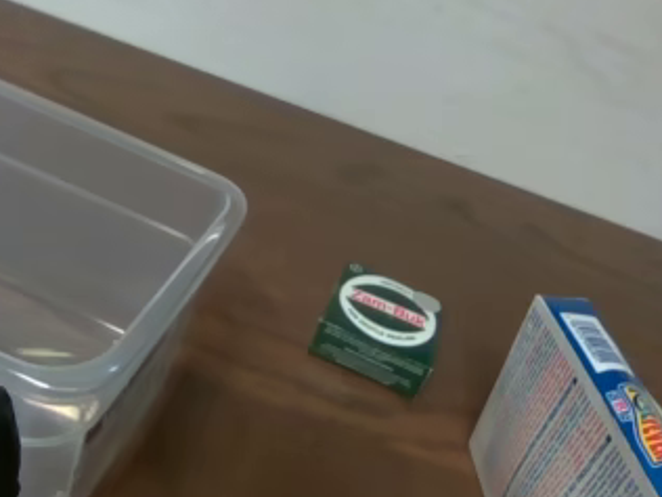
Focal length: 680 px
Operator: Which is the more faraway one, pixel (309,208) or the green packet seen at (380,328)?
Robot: The farther one is pixel (309,208).
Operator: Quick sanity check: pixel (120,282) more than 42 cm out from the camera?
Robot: No
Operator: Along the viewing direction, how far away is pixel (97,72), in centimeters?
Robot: 52.8 cm from the camera.
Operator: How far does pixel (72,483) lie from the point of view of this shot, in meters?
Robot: 0.230 m from the camera.
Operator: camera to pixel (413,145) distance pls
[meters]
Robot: Estimated at 0.604 m.
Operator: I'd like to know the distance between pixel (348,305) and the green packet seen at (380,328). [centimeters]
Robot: About 2.1 cm apart.
